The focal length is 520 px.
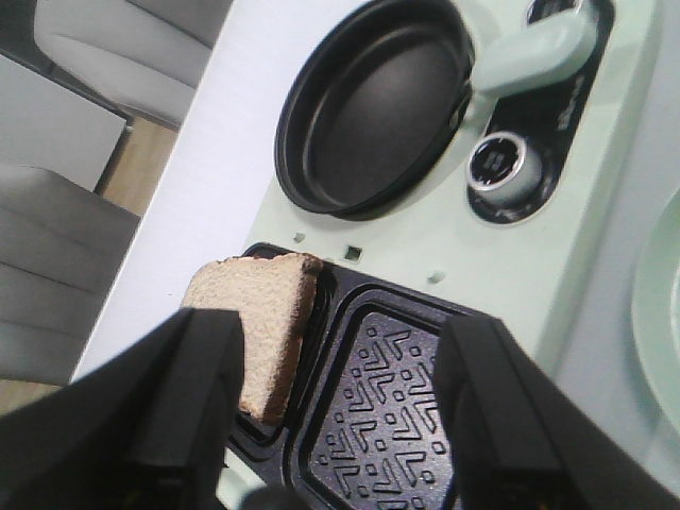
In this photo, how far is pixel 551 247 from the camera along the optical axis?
254 millimetres

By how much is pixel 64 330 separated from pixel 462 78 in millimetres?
1365

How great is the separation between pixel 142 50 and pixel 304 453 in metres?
1.059

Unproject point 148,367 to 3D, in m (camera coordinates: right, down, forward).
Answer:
(-0.032, 0.022, 0.086)

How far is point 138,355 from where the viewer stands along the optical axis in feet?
0.294

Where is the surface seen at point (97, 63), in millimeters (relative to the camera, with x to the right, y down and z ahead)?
(-493, -340, 1063)

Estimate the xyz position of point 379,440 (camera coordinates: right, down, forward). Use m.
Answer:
(0.021, 0.113, 0.283)

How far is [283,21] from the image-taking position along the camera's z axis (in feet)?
2.182

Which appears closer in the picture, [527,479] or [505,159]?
[527,479]

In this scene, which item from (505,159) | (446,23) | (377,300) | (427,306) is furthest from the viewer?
(446,23)

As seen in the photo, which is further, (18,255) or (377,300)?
(18,255)

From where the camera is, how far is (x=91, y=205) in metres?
1.273

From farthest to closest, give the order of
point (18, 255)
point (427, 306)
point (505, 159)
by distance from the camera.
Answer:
point (18, 255) → point (427, 306) → point (505, 159)

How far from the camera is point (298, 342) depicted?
34.0 cm

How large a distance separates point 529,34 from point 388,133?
12.7cm

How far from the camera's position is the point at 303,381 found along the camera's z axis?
335 millimetres

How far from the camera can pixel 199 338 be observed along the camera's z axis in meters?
0.103

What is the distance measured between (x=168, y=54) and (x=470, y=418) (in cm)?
122.8

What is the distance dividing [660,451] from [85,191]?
1.279m

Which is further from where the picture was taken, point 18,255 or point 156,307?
point 18,255

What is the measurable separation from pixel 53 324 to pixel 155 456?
58.21 inches

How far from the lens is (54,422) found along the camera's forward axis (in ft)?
0.233

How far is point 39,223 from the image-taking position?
1.278 metres
